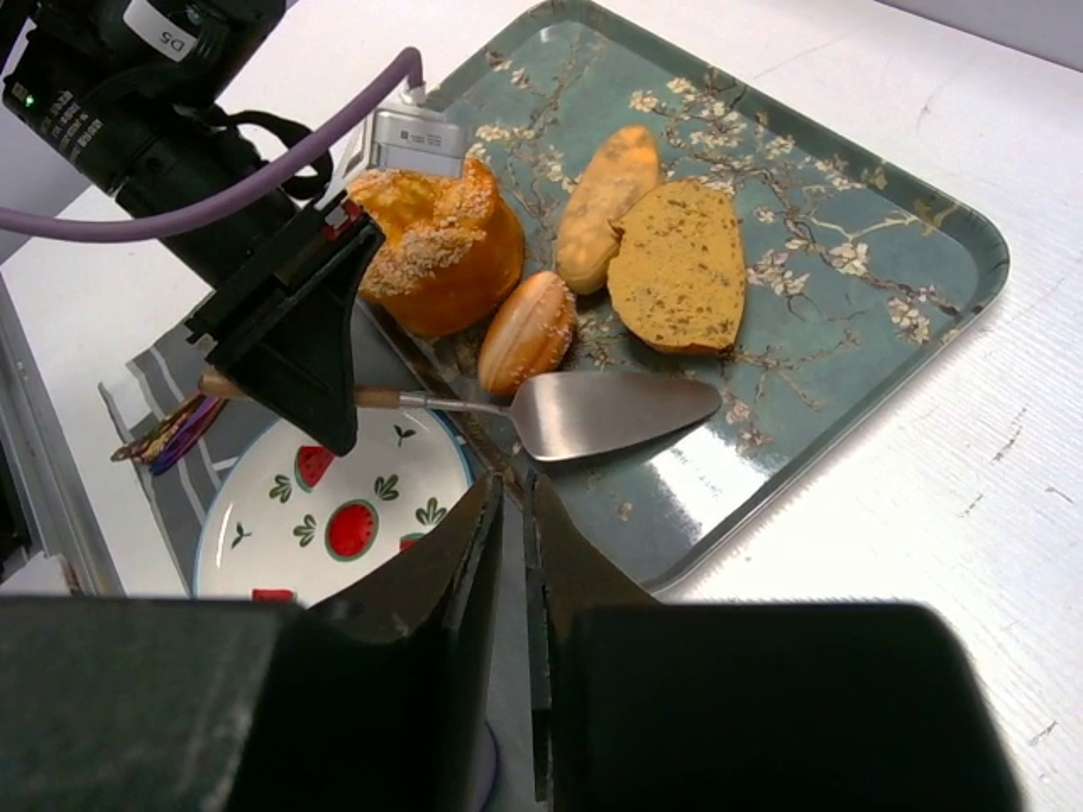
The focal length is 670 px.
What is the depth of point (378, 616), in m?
0.08
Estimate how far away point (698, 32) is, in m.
0.52
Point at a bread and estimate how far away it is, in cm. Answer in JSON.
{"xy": [679, 283], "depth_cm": 38.6}
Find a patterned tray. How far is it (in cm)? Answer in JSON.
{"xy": [870, 266], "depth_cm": 39.0}
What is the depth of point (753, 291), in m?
0.41
